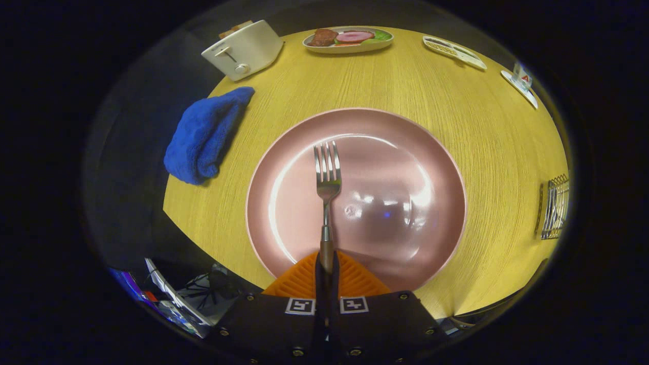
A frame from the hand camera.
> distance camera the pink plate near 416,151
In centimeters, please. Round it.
12 centimeters.
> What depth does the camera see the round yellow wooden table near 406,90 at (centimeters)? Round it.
16 centimeters.
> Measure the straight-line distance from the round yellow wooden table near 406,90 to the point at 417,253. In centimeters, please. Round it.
21 centimeters.
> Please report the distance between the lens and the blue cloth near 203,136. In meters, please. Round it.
0.16 meters.
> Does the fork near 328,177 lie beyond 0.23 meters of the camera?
No.
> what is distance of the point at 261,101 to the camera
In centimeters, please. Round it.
21 centimeters.
